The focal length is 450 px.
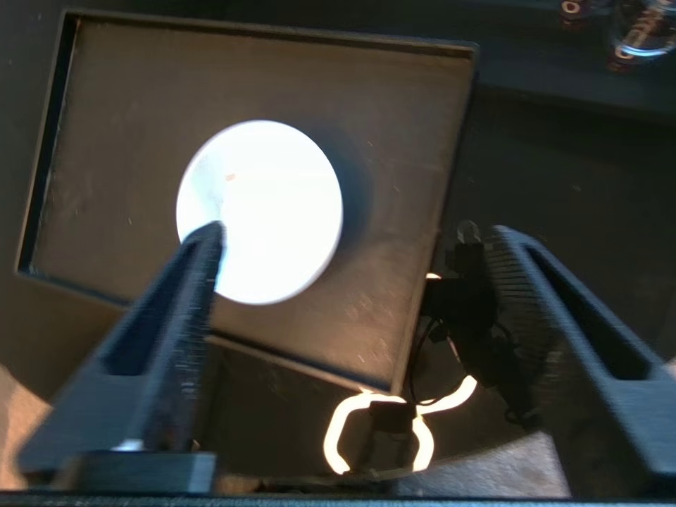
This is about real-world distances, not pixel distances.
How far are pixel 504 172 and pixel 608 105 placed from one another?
0.07 meters

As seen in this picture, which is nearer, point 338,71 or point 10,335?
point 338,71

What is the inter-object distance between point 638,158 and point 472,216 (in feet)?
0.35

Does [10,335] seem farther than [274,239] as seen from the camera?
Yes

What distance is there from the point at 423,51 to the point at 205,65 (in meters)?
0.18

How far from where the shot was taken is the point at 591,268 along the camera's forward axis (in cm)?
29.7

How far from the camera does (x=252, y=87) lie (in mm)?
364

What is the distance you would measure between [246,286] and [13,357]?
281mm

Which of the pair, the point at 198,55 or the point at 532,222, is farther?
the point at 198,55

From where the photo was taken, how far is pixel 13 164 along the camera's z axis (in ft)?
1.43

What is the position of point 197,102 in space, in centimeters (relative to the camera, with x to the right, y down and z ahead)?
(-11.9, -12.7, 37.8)

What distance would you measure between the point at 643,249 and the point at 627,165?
0.179 ft

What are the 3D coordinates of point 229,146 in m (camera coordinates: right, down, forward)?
(-0.082, -0.080, 0.338)

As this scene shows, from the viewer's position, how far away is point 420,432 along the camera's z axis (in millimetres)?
325

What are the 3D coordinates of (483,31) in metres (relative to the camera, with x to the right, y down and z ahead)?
(0.103, -0.158, 0.325)

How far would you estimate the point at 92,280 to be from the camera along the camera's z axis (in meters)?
0.41

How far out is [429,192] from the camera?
322 mm

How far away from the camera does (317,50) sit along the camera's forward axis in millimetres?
352

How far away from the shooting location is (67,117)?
0.42 metres

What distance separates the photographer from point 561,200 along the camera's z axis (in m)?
0.30

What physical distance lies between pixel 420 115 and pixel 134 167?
0.25m
